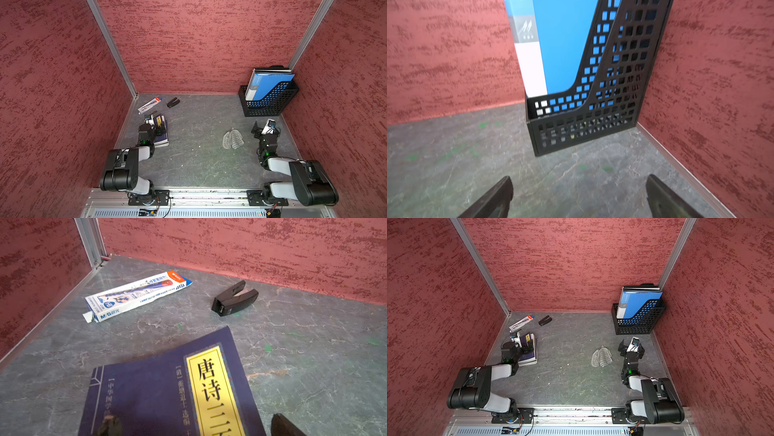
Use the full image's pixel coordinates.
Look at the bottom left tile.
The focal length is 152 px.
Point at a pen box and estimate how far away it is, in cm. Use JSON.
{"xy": [136, 297], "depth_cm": 27.1}
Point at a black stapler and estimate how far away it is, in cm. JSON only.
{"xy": [234, 299], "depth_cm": 29.1}
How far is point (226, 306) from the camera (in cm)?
27.8
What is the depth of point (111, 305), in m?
0.251
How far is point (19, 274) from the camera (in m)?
0.247
